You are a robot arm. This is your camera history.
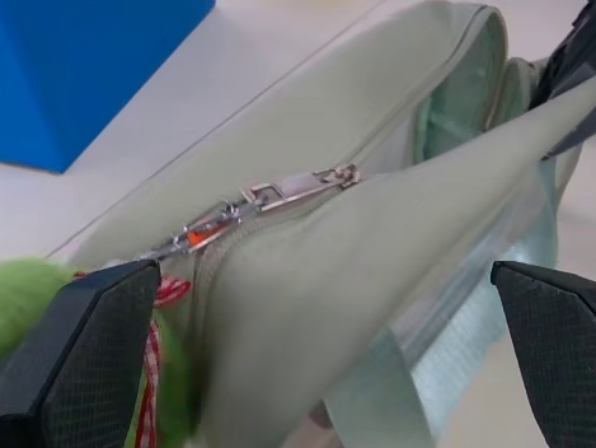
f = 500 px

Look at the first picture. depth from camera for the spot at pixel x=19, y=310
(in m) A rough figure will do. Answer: 0.08
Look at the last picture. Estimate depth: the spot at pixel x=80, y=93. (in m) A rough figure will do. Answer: 0.37
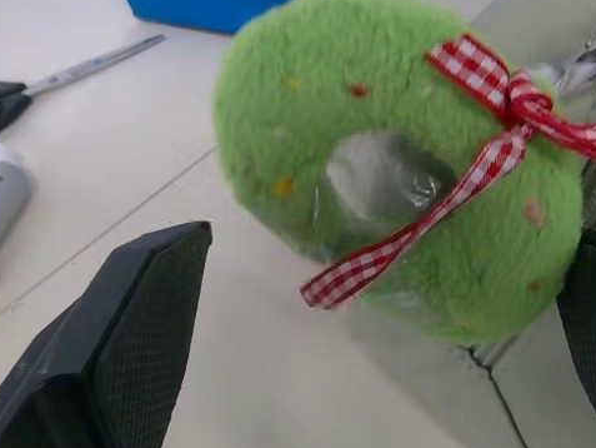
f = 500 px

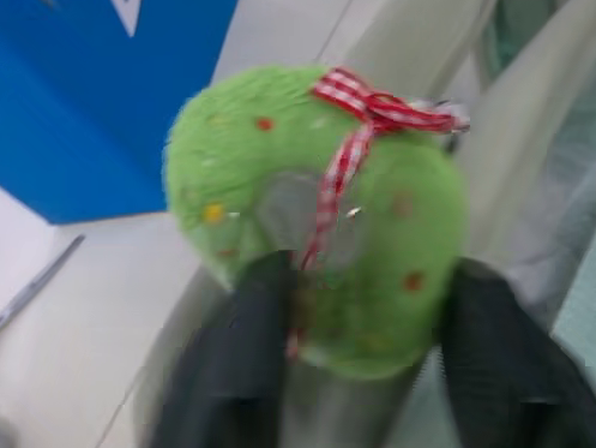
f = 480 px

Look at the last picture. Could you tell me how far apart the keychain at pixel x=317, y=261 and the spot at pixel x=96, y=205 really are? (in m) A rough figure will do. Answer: 0.33
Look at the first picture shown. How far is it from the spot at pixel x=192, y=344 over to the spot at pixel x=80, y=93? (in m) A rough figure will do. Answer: 0.32
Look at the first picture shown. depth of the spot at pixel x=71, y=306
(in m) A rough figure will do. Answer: 0.07
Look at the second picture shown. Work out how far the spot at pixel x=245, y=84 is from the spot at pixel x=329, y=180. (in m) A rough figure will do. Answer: 0.02
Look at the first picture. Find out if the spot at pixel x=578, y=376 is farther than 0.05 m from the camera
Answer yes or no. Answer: yes
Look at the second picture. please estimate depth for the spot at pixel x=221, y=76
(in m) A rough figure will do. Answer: 0.08
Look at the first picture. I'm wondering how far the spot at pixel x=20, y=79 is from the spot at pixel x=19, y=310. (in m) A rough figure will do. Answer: 0.28
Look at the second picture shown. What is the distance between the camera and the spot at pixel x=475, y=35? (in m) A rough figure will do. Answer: 0.07
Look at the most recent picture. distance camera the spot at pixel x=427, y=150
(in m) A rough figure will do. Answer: 0.09
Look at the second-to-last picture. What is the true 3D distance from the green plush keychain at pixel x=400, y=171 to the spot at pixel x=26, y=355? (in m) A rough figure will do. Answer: 0.06
